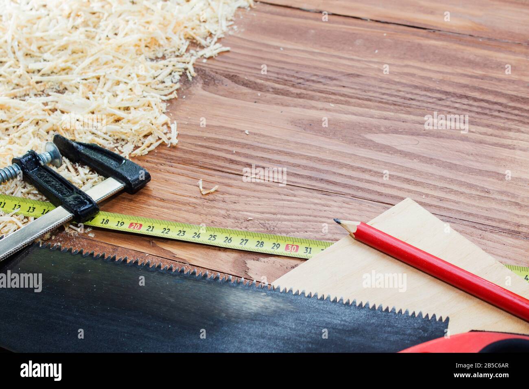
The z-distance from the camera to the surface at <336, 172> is 47 cm.
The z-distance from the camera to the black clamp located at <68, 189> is 45 cm.
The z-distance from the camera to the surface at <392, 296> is 41 cm.
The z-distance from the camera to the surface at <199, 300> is 41 cm.
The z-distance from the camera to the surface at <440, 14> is 57 cm.
